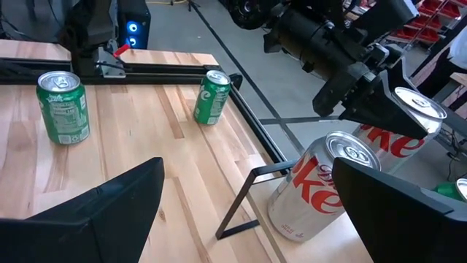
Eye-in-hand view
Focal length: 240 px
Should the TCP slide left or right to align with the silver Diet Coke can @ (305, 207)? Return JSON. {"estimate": "right"}
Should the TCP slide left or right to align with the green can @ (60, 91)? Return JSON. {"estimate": "left"}
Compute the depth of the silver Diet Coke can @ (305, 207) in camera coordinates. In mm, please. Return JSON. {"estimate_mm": 226}
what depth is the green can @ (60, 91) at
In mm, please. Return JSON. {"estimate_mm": 353}
